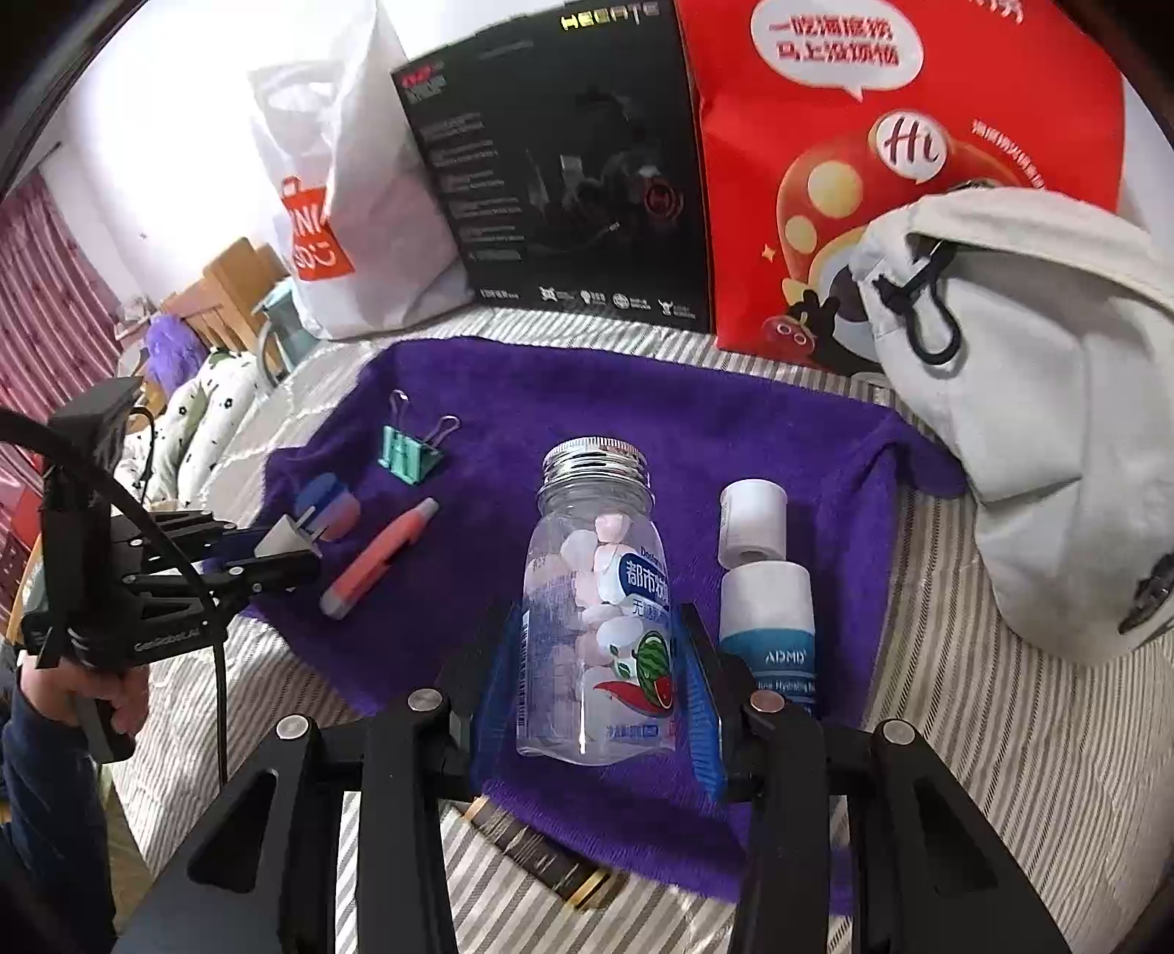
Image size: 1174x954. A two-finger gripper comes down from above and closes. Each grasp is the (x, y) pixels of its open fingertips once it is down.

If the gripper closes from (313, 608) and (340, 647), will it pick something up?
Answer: No

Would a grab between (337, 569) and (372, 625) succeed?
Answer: Yes

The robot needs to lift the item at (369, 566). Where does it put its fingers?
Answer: [[350, 550], [400, 597]]

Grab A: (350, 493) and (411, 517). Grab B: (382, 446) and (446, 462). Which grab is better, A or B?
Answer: B

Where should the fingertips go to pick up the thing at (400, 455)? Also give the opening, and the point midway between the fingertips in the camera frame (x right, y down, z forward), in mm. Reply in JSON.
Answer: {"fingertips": [[379, 450], [446, 463]], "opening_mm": 64, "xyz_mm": [-117, -27, 266]}

